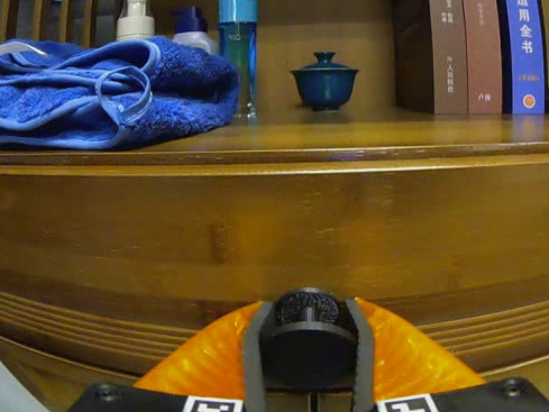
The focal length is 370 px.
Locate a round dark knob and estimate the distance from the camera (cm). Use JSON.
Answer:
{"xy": [307, 339], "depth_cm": 11.9}

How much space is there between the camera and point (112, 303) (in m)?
0.161

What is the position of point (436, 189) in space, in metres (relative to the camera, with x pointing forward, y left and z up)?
(0.131, -0.062, 0.006)

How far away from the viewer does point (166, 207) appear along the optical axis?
0.142m

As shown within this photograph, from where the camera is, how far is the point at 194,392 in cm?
9.0

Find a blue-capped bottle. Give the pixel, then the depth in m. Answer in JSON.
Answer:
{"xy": [238, 51], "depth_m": 0.324}

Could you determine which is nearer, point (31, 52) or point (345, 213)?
point (345, 213)

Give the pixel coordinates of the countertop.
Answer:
(439,135)

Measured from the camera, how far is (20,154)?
15.4cm

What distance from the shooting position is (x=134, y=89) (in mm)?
164

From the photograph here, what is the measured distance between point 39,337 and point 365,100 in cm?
45.5

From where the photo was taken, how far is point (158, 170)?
145mm

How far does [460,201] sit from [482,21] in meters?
0.257

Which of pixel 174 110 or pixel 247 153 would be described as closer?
pixel 247 153

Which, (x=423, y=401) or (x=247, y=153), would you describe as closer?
(x=423, y=401)

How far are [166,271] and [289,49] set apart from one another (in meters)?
0.389

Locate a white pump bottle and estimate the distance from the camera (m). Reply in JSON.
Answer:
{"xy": [135, 9], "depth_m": 0.321}

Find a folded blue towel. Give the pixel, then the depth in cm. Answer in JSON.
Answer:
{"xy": [85, 95], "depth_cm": 15.6}

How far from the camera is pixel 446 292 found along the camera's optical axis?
144mm

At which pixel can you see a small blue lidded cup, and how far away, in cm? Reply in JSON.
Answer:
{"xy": [325, 81], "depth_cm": 33.8}

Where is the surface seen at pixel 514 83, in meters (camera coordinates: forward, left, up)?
(0.272, -0.224, 0.125)

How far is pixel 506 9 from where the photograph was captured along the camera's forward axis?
244 millimetres

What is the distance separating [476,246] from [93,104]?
185mm
